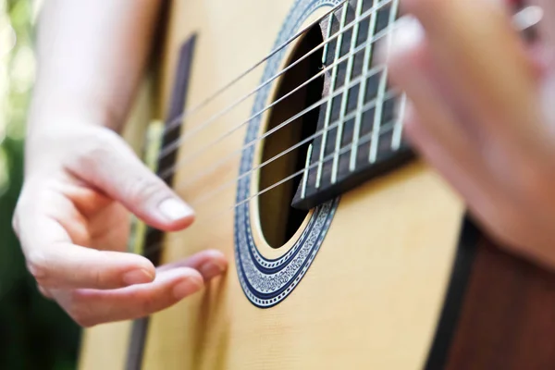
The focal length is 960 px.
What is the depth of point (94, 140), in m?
0.408
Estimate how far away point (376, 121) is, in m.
0.278
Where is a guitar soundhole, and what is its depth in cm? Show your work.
Position in the image: (288, 138)
Endpoints: (271, 245), (312, 29)
Size in the image = √((312 - 271)² + (245 - 29)²) = 220 px
Physical size ≈ 8.3 cm
Distance = focal length · physical size / size in the image = 960 · 8.3 / 220 = 36.2 cm
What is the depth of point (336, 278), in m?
0.304
